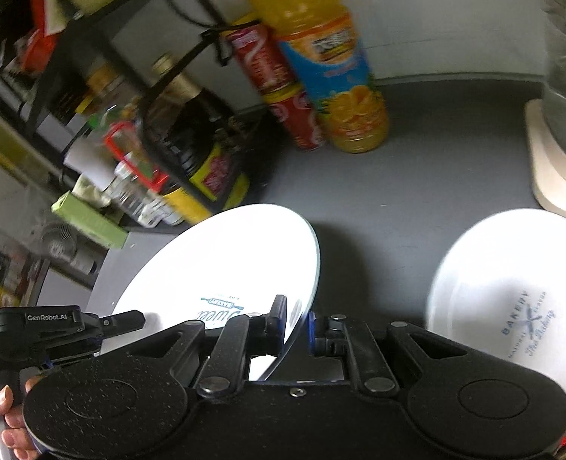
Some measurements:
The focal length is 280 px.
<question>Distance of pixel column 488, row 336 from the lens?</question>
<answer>Its depth is about 0.162 meters.</answer>
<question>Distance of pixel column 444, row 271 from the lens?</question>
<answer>Its depth is about 0.178 meters.</answer>
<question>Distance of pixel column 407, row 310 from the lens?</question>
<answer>Its depth is about 0.210 meters.</answer>
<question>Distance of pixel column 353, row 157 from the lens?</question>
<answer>Its depth is about 0.329 meters.</answer>
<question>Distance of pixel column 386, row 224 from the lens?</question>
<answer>Its depth is about 0.262 meters.</answer>
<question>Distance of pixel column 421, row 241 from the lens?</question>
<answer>Its depth is about 0.234 meters.</answer>
